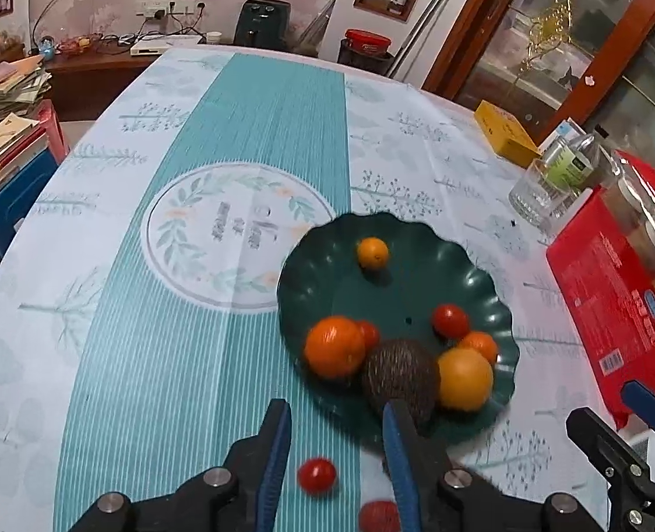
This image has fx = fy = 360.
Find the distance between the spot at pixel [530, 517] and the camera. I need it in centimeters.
about 5.5cm
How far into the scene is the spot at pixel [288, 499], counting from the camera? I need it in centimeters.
about 21.2cm
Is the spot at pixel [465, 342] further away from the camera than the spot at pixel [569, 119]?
no
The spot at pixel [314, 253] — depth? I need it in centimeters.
about 33.1cm
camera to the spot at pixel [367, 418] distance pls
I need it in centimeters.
about 25.2cm
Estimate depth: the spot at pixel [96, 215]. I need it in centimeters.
about 31.4cm
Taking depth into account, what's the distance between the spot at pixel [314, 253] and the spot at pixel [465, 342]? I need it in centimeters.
about 15.9cm
